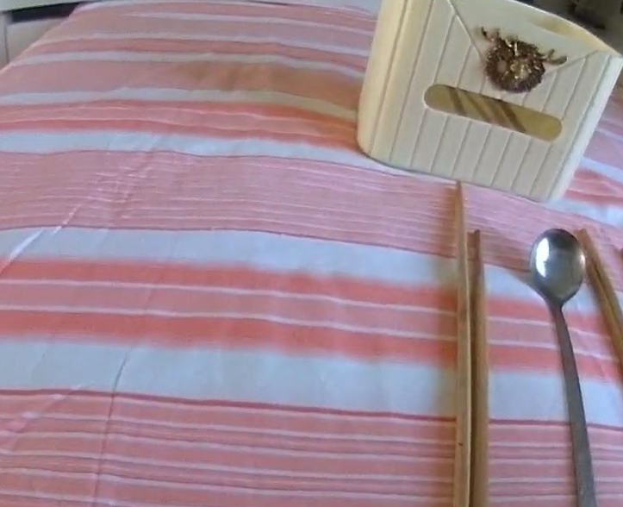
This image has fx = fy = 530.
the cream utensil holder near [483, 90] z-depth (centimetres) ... 32
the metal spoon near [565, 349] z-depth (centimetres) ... 24
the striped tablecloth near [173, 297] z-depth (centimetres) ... 23
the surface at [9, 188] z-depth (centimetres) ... 29
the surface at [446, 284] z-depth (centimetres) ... 27
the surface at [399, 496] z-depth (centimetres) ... 17
